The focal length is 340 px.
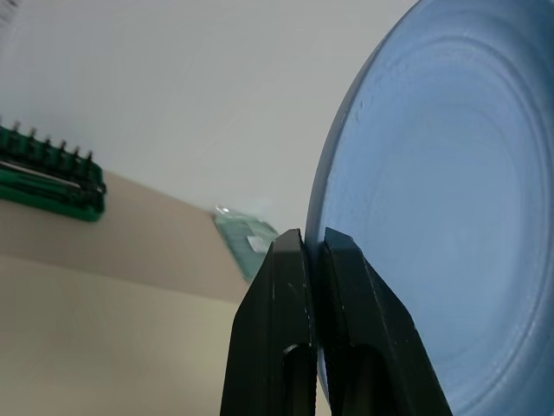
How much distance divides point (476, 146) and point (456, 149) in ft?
0.046

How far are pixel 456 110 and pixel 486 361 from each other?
11.6 centimetres

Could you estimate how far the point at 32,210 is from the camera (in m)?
0.343

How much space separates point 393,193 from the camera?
125 mm

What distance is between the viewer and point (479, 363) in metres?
0.155

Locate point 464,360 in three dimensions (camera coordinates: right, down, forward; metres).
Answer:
(0.085, 0.067, 0.152)

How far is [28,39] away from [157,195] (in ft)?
0.804

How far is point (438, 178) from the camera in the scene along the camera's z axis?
0.452 ft

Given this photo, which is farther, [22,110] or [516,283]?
[22,110]

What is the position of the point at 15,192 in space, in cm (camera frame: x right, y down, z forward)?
(-25.3, -1.8, 32.8)

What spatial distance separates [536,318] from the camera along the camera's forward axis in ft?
0.560

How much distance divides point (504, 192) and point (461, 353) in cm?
7.9

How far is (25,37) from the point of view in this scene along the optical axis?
35.6cm

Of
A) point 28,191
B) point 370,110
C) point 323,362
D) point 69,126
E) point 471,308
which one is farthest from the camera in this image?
point 69,126

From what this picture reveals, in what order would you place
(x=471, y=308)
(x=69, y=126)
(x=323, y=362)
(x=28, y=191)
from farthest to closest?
(x=69, y=126)
(x=28, y=191)
(x=471, y=308)
(x=323, y=362)

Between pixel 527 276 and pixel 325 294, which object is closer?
pixel 325 294

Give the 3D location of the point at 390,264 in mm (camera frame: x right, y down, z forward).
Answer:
(43, 20, 127)

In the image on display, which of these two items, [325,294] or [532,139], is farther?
[532,139]

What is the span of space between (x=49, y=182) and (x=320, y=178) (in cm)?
36.9

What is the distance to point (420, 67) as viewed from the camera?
0.400ft

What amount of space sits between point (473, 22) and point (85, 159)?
1.451 feet

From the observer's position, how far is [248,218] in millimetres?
638

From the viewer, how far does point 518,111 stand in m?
0.156
